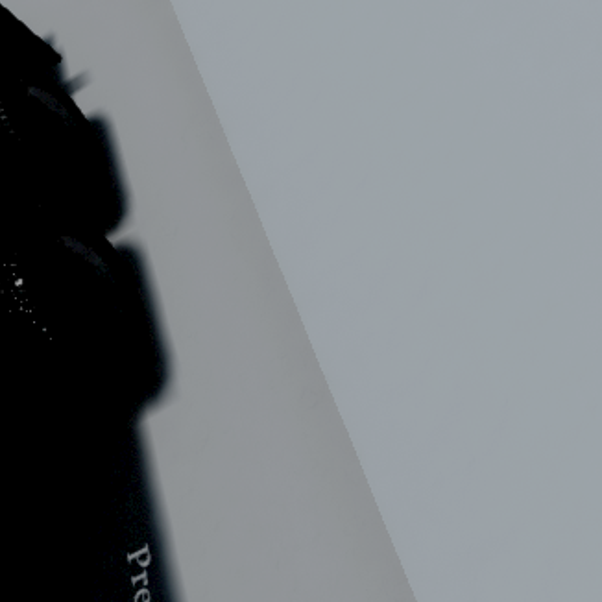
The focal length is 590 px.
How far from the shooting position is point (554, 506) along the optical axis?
2322 mm

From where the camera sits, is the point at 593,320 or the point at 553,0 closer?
the point at 593,320

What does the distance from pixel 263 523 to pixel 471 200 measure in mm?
1896

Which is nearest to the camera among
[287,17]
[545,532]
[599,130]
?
[545,532]

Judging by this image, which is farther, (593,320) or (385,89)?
(385,89)

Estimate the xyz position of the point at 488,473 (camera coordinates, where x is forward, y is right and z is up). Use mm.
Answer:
(2429, 710, -626)

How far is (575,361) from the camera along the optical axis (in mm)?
2398

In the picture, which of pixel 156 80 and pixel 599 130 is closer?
pixel 599 130

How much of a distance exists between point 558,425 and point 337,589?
1.31m

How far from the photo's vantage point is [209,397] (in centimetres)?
348

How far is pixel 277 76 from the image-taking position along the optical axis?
11.0 feet

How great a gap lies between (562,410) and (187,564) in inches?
79.5

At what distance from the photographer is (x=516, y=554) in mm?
2330

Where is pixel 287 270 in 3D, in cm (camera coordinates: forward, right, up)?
(298, -7, 17)

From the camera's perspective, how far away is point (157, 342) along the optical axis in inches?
146

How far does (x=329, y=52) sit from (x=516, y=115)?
1146 millimetres

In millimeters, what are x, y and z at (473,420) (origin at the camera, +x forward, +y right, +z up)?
(2497, 684, -445)

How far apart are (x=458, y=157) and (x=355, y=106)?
2.18 ft

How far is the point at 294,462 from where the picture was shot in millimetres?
3210

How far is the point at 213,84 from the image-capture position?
3.52 meters

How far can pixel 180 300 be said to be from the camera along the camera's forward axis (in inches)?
147

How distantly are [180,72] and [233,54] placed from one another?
0.95 metres

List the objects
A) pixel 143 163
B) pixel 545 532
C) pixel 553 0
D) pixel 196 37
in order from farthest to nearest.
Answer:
pixel 143 163, pixel 196 37, pixel 553 0, pixel 545 532
